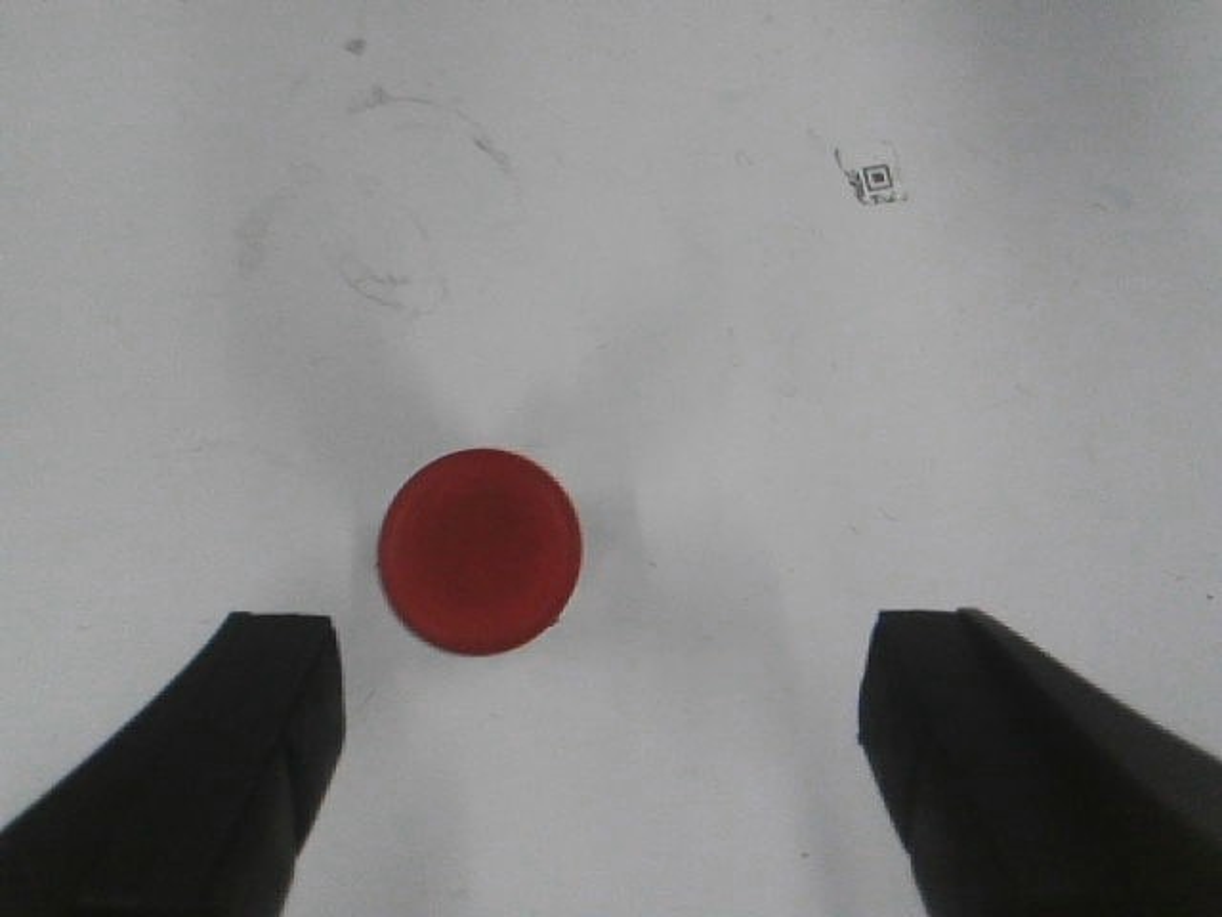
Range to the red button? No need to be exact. approx. 181mm
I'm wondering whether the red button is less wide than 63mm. yes
